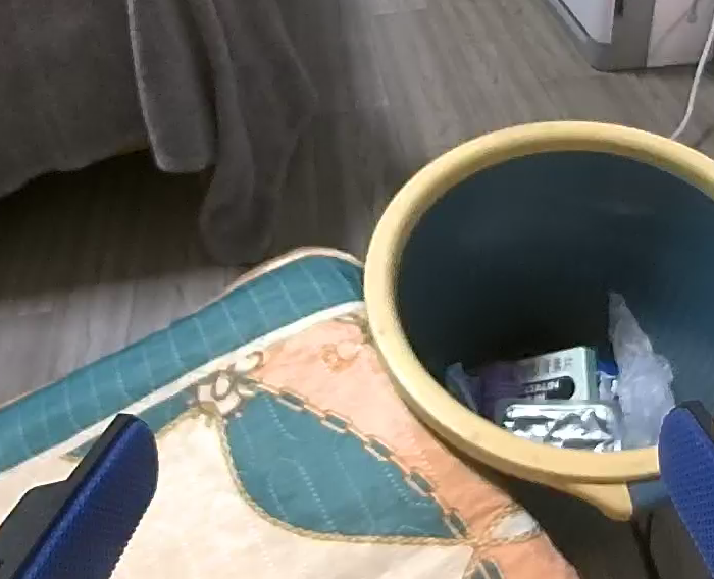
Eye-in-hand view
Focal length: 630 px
what depth is the spot at pixel column 211, row 376 at
Use inches. Round it. Just the number.
Answer:
14
How far does the spot at pixel column 309, row 107 lie from the point of view of this shot, in inches? Round it. Just the number.
Answer:
31
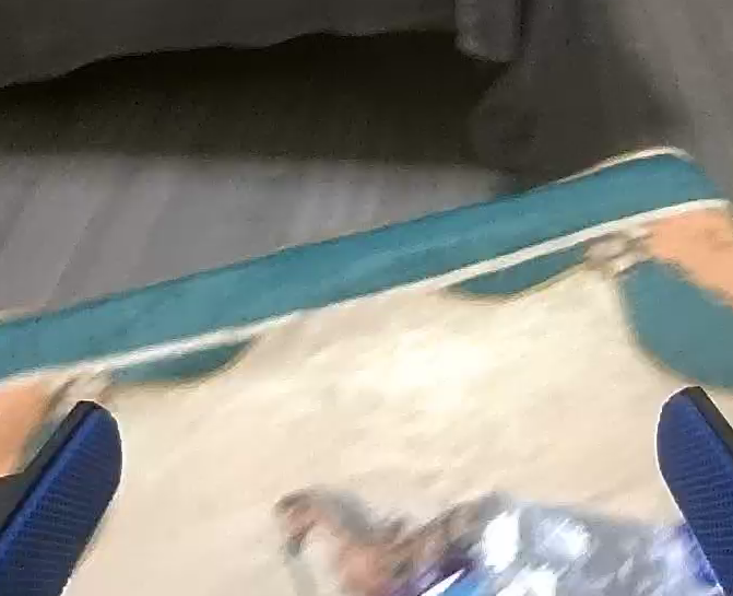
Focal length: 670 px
what depth is the spot at pixel column 523, row 554 at
Use inches. Round it. Just the number.
Answer:
10
How far does the spot at pixel column 39, row 323 lie from the point of view of this shot, in inches? Round it. Just the number.
Answer:
15
